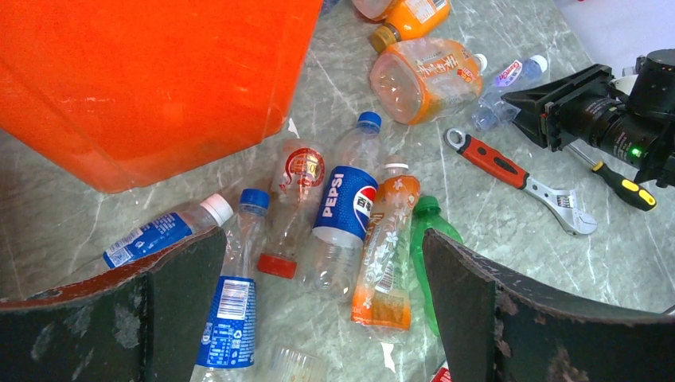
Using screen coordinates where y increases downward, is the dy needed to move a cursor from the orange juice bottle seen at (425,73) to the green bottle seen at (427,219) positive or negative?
Positive.
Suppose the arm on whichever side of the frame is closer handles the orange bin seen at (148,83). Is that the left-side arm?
Yes.
